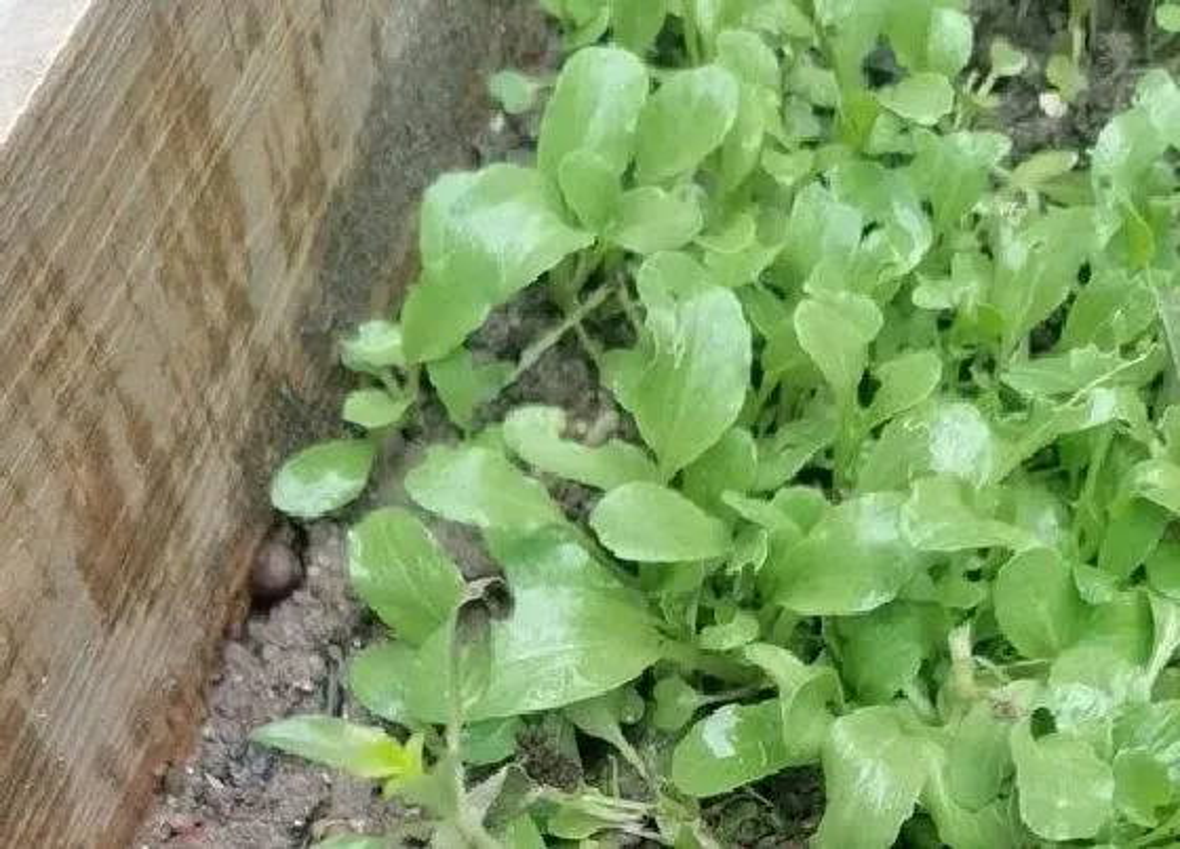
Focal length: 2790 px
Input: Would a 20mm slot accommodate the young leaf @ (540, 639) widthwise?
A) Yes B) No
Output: B
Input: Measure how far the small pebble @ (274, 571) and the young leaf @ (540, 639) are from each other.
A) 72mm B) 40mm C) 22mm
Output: A
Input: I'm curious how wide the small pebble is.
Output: 10mm
